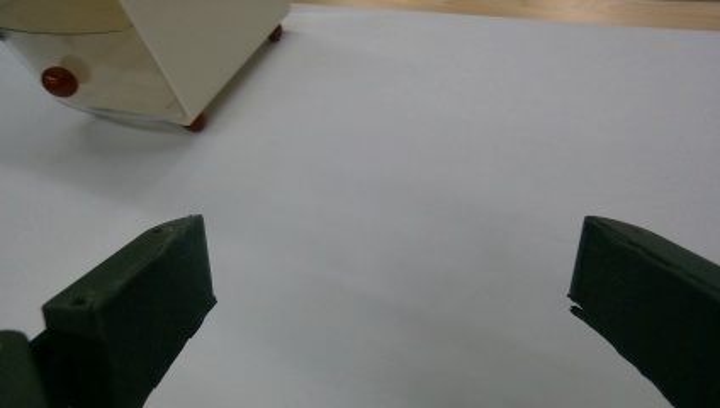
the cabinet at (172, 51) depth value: 21.3 cm
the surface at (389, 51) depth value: 29.1 cm
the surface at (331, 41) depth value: 31.3 cm
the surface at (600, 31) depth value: 26.9 cm
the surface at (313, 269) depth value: 18.3 cm
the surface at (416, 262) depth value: 17.7 cm
